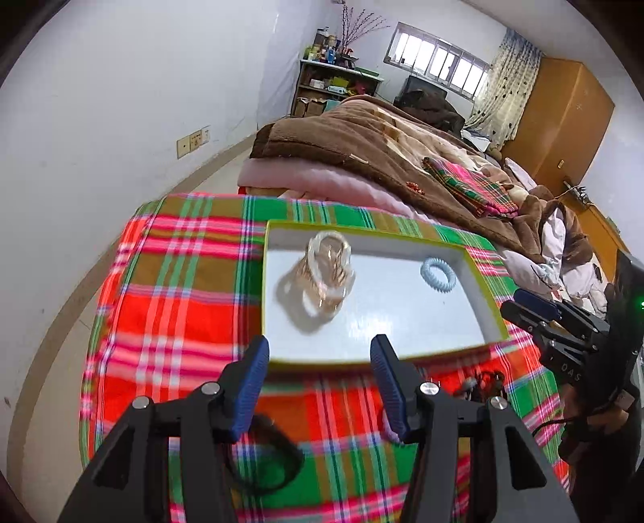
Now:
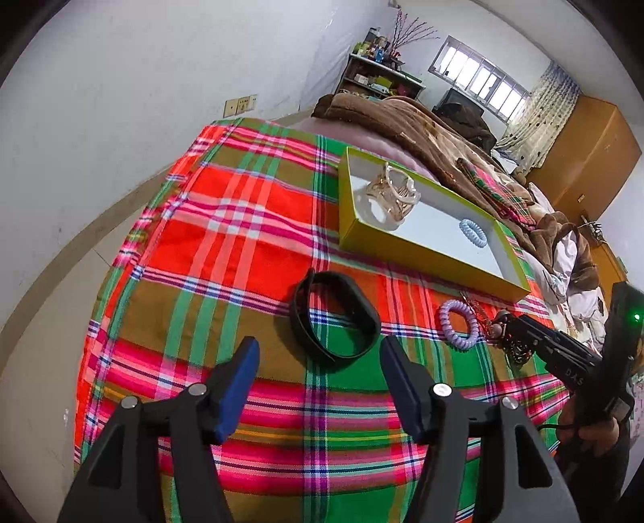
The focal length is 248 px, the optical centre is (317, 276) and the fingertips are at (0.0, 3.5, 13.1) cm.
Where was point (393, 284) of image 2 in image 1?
[325, 399]
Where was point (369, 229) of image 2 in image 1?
[281, 361]
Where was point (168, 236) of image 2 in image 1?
[109, 391]
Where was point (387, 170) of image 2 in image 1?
[309, 252]
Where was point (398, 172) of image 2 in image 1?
[332, 238]
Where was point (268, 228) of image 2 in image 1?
[187, 369]
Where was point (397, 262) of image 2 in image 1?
[330, 368]
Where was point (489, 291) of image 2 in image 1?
[454, 356]
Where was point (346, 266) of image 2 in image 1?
[268, 396]
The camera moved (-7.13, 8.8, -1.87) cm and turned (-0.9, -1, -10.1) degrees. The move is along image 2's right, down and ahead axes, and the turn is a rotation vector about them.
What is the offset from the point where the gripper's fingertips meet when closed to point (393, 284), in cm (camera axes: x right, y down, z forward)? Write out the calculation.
Match in image 1: (325, 399)
Lens distortion: too large to triangulate
Depth by eye ≈ 20.2 cm
Right of the camera = (x − centre x) × depth / focal length = (393 − 317) × 20.2 / 248 = 6.2 cm
Down from the camera = (y − centre y) × depth / focal length = (284 − 276) × 20.2 / 248 = 0.7 cm
Offset = (right, down, depth) − fingertips = (6.2, 0.7, 20.2) − (0.0, 3.5, 13.1) = (6.2, -2.8, 7.1) cm
Between the fingers? no
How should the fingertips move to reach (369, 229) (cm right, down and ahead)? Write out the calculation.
Match in image 1: (281, 361)
Lens distortion: small
With the camera's turn undone = (281, 361) rotated by (0.9, 1, 10.1) degrees = (272, 349)
Shift in y = 349 − 229 = 120 px
Pixels from centre = 349 − 276 = 73 px
Depth = (focal length × move down − pixels from centre × move ahead) / shift = (248 × 8.8 − 73 × (-1.87)) / 120 = (2182.4 − (-136.51)) / 120 = 2318.91 / 120 = 19.3 cm
Right of the camera = (x − centre x) × depth / focal length = (369 − 317) × 19.3 / 248 = 4.0 cm
Down from the camera = (y − centre y) × depth / focal length = (229 − 276) × 19.3 / 248 = -3.7 cm
Offset = (right, down, depth) − fingertips = (4.0, -3.7, 19.3) − (0.0, 3.5, 13.1) = (4.0, -7.2, 6.2) cm
Between the fingers? no
